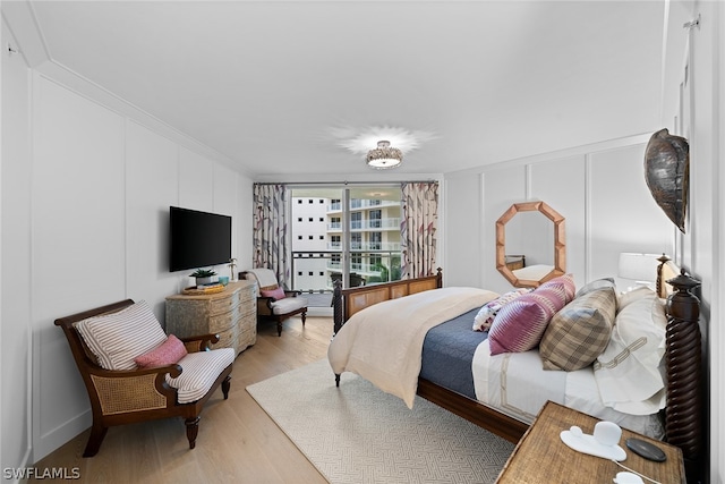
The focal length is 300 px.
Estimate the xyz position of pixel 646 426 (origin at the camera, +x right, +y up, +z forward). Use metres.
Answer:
(1.27, -0.83, 1.34)

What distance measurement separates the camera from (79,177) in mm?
2191

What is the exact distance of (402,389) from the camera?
2.20 meters

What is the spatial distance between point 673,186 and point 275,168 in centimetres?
440

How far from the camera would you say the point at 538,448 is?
1109mm

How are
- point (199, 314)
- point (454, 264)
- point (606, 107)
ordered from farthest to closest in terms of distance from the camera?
point (454, 264) → point (199, 314) → point (606, 107)

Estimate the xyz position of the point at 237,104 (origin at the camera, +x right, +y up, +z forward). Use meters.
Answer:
(-1.03, 1.12, 2.46)

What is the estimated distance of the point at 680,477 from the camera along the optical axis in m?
0.96

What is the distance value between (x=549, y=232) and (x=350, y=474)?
3.71 m

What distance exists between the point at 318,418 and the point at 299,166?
3.39 meters

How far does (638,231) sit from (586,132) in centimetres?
129

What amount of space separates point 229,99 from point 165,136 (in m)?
1.20

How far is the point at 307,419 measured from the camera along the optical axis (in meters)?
2.38

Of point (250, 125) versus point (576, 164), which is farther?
point (576, 164)

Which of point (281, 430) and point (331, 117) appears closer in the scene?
point (281, 430)

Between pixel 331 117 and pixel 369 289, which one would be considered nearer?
pixel 331 117

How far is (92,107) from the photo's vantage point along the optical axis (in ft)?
7.49

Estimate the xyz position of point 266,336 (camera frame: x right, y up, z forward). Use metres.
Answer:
(-1.38, -1.35, 4.32)

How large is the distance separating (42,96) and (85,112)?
29cm

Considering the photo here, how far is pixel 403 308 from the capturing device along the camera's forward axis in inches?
102

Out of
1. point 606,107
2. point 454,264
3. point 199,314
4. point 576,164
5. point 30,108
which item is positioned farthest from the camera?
point 454,264

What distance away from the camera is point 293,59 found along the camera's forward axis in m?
1.81

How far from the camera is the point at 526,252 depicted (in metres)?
4.29
